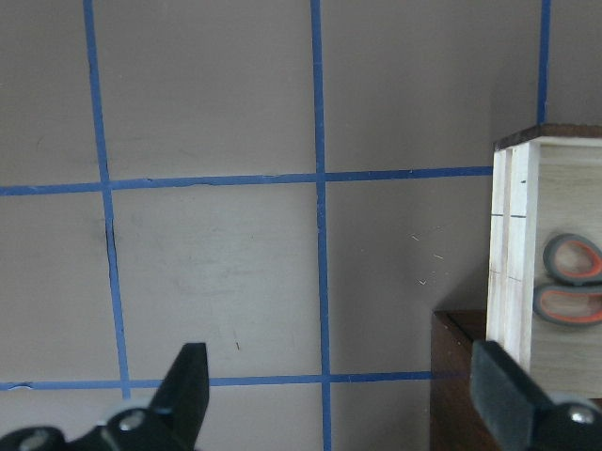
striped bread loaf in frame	NO
